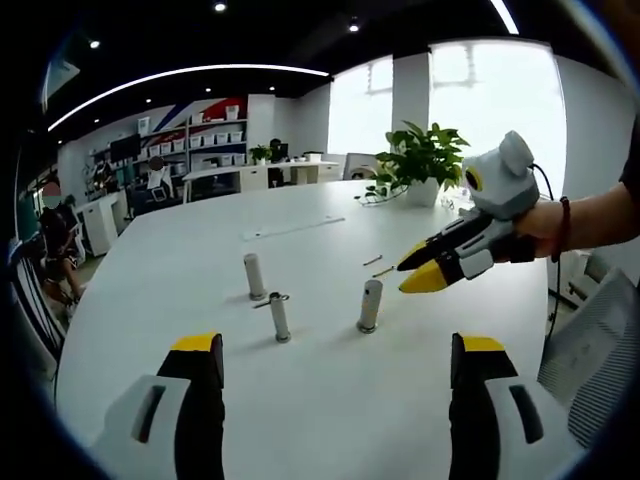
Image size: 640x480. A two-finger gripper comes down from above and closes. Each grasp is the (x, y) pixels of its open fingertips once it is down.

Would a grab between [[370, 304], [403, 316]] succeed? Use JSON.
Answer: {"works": false, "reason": "finger_hits_object"}

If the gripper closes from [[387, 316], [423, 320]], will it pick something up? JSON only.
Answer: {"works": false, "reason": "misses"}

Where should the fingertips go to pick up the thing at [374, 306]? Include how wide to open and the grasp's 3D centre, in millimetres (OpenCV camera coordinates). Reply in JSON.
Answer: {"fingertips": [[352, 303], [387, 308]], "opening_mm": 41, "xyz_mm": [42, 71, 228]}

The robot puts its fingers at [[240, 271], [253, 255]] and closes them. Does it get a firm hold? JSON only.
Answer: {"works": false, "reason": "misses"}

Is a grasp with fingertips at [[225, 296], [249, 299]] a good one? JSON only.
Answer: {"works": false, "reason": "misses"}

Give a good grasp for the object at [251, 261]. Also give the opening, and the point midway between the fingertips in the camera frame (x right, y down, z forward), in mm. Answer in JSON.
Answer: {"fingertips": [[235, 276], [273, 275]], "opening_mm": 56, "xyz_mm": [-108, 45, 276]}

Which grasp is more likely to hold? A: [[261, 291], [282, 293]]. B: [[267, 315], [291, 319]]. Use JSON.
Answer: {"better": "B", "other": "misses"}

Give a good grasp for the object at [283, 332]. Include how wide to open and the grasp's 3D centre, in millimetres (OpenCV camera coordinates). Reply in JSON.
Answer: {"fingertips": [[272, 334], [285, 303]], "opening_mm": 49, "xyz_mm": [-56, 79, 210]}

